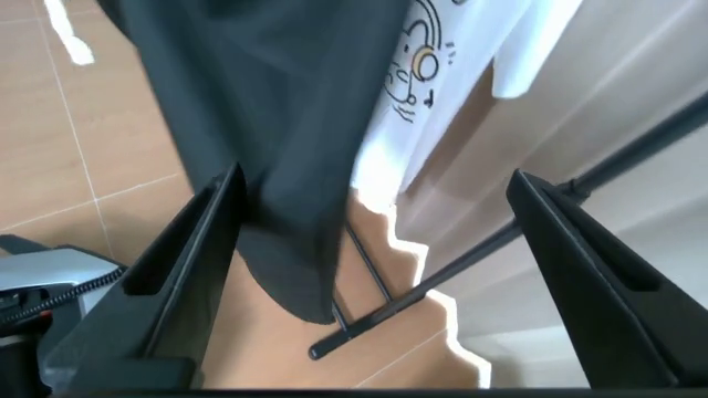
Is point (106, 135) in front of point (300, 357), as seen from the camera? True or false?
False.
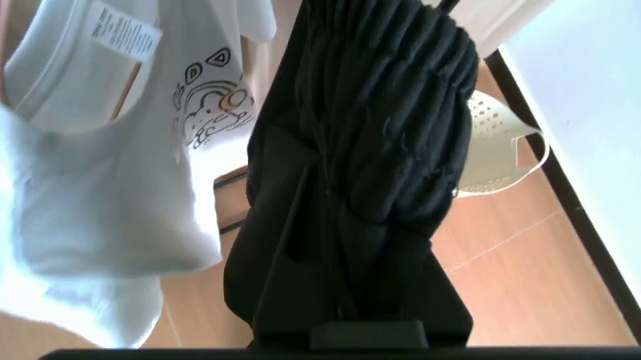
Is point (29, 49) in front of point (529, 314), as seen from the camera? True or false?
True.
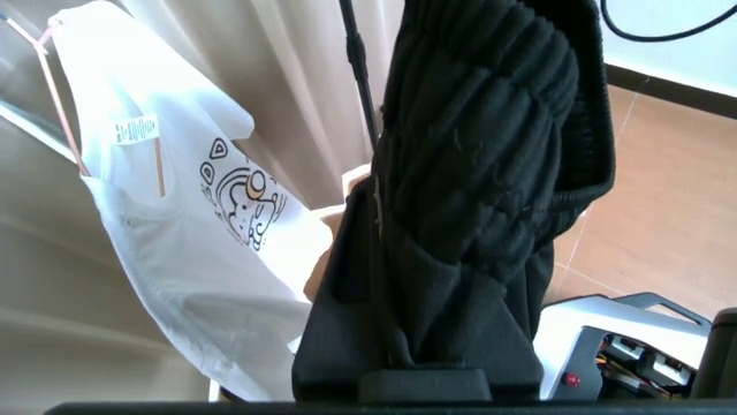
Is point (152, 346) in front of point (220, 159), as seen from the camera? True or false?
False.
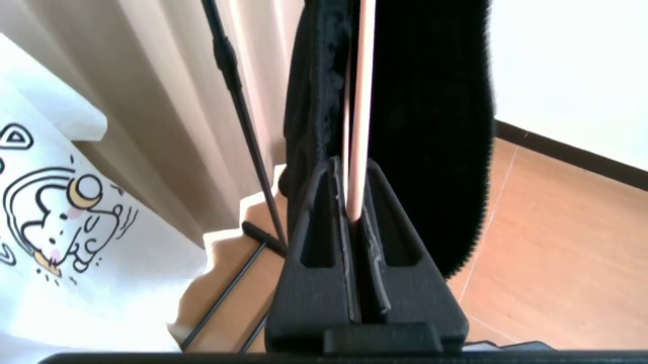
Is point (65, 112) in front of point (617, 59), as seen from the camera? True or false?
True.
